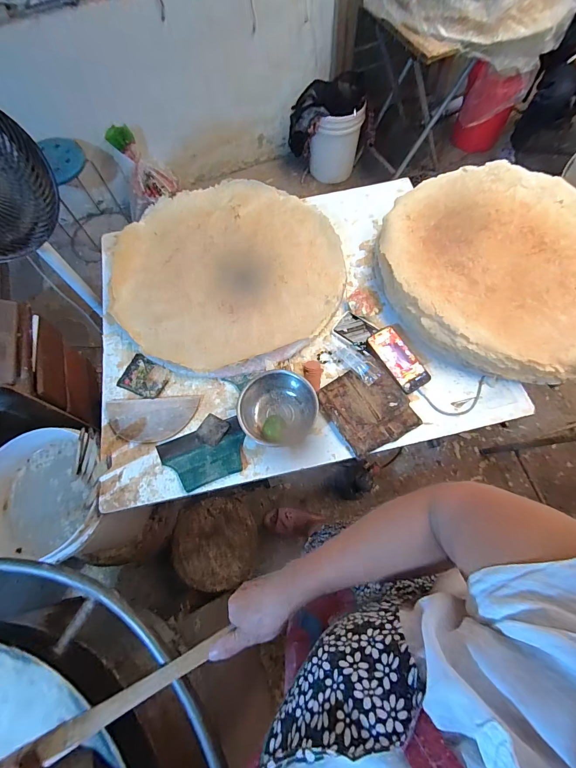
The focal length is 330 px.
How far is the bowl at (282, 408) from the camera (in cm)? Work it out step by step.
Edge pixels: (236, 407), (319, 407)
Actual size across the line of sight ≈ 17.8 cm
Size in pixels = 319 - 236 = 83 px
Distance = focal length · actual size / size in pixels = 330 · 17.8 / 83 = 70.8 cm
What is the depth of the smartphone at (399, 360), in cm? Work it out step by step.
Edge pixels: (376, 331), (421, 387)
Actual size across the line of sight ≈ 16.4 cm
Size in pixels = √((421 - 376)² + (387 - 331)²) = 72 px
Distance = focal length · actual size / size in pixels = 330 · 16.4 / 72 = 75.2 cm
